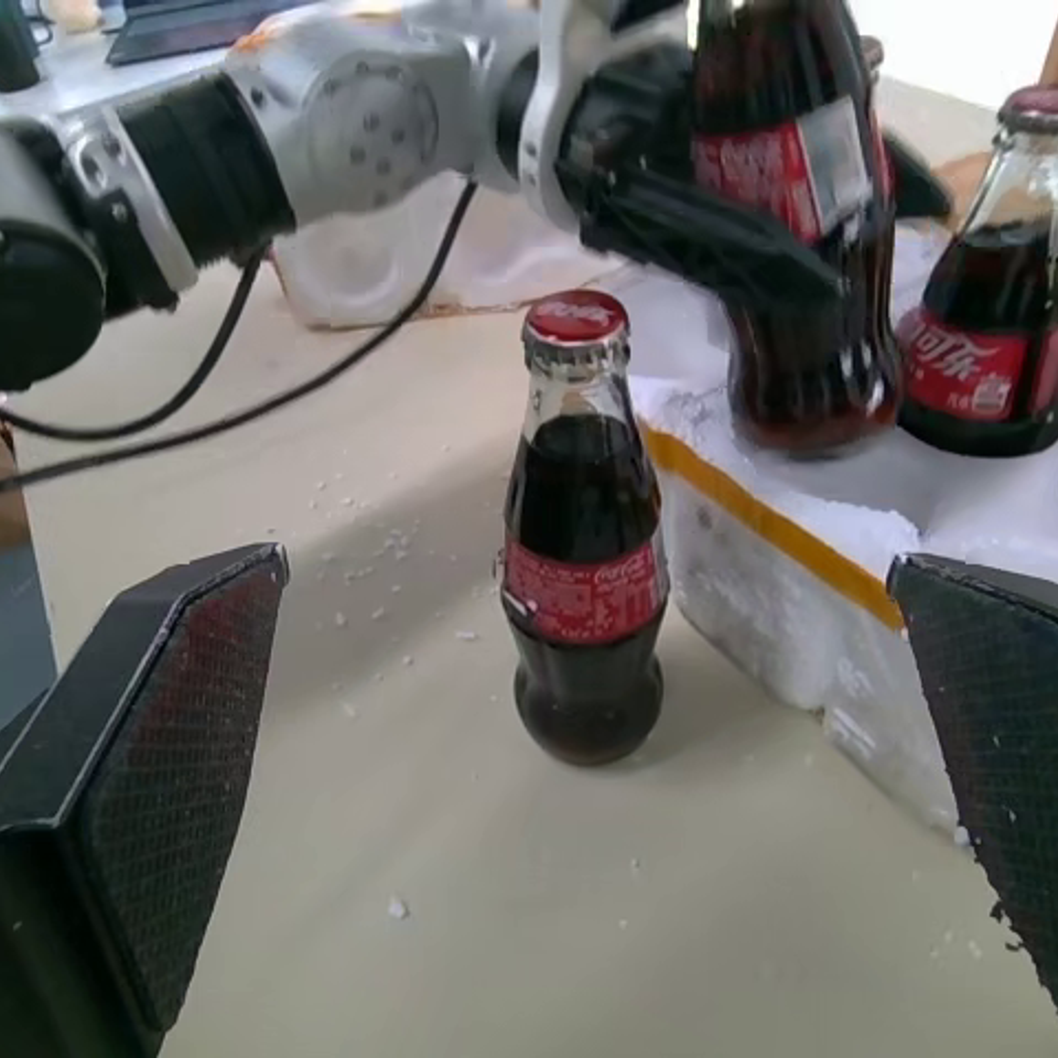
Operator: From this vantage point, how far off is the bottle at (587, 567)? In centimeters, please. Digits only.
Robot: 26.1
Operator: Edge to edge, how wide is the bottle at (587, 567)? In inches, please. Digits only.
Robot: 1.8
